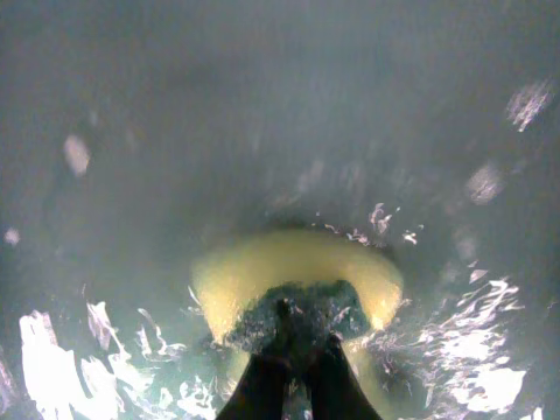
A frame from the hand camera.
<question>Find the depth of the spot at (x=553, y=245). In inches, please. Digits only.</question>
<answer>3.4</answer>
<question>What is the depth value of the yellow sponge seen at (x=295, y=274), in inches? Digits only.</question>
<answer>3.5</answer>
<question>Range to the spot at (x=315, y=84), in inches? Digits only.</question>
<answer>3.3</answer>
<question>How much distance separates the camera from the spot at (x=321, y=63), in inches? Digits only.</question>
<answer>3.2</answer>
<question>the depth at the spot at (x=434, y=305), in inches? Digits only.</question>
<answer>3.7</answer>
<question>The spot at (x=72, y=177) is how far from the camera, in inches? Digits only.</question>
<answer>3.7</answer>
<question>What depth would a depth sensor at the camera report for the spot at (x=56, y=86), in inches? Digits only.</question>
<answer>3.6</answer>
